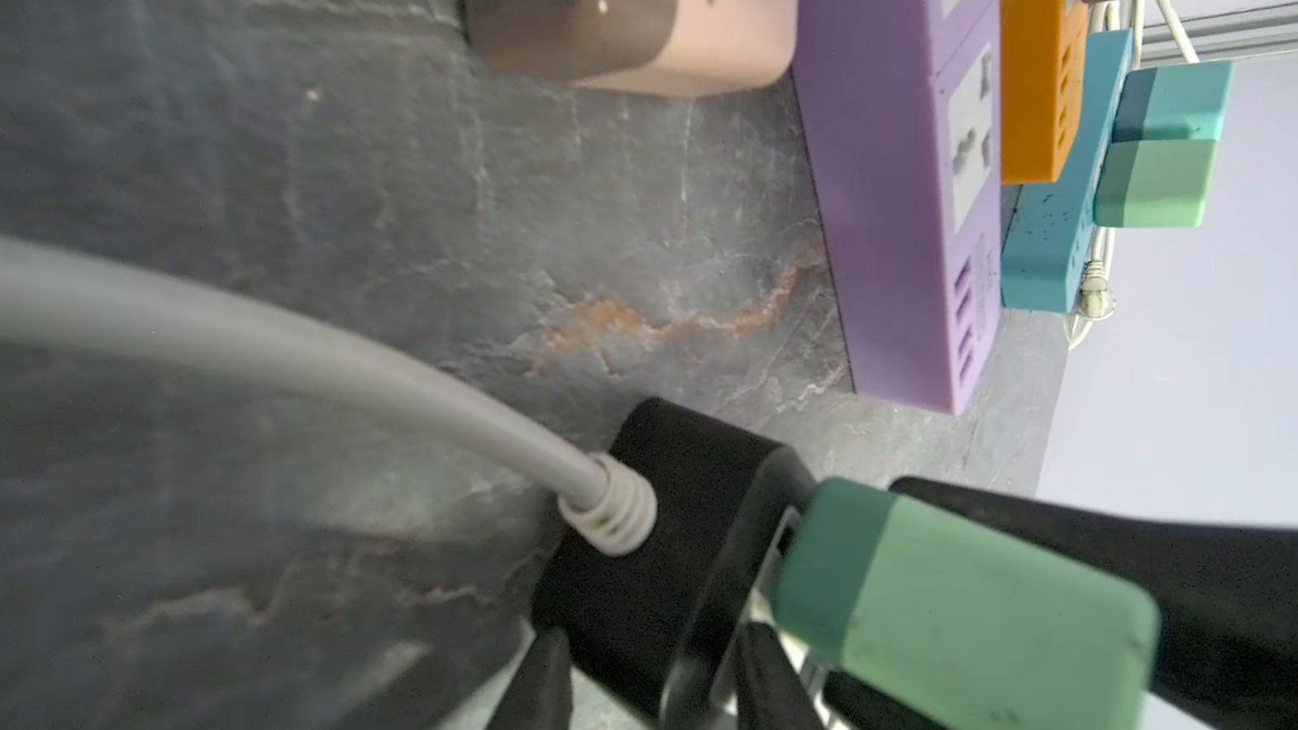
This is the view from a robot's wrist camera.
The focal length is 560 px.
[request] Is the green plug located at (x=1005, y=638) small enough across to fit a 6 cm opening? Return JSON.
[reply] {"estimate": true}
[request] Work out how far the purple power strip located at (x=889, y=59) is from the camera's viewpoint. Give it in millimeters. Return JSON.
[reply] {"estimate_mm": 119}
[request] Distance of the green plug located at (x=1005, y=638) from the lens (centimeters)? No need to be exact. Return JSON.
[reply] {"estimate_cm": 7}
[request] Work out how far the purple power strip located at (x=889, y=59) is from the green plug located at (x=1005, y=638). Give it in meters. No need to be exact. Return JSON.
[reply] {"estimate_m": 0.10}
